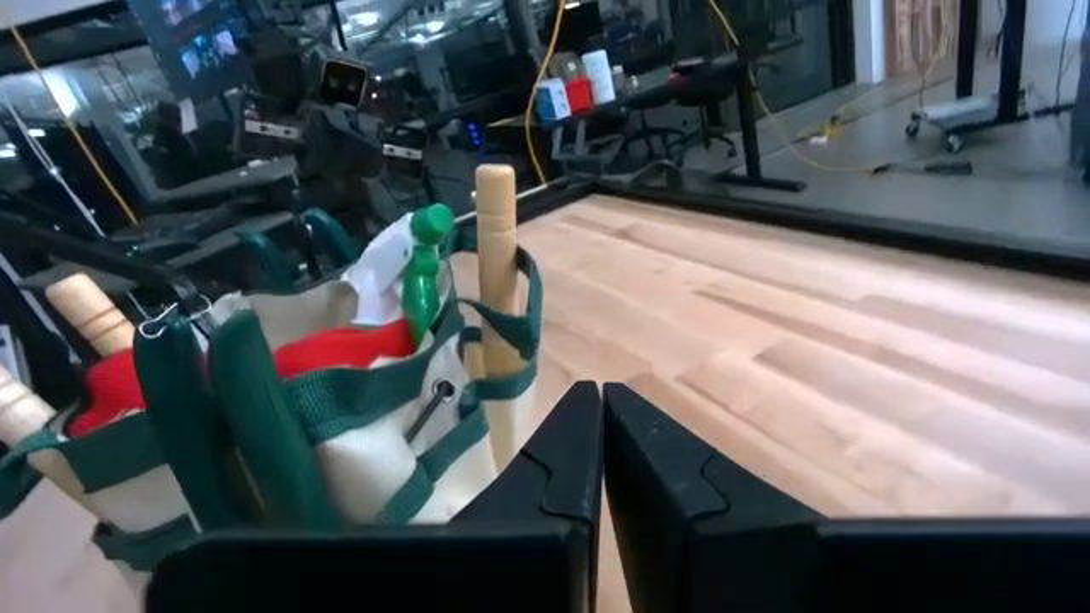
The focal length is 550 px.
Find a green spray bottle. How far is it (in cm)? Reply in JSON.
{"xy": [433, 220], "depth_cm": 22.5}
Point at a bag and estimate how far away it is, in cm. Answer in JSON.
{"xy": [380, 458], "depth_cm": 16.9}
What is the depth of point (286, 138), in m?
0.51
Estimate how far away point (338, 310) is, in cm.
28.8
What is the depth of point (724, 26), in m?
3.25
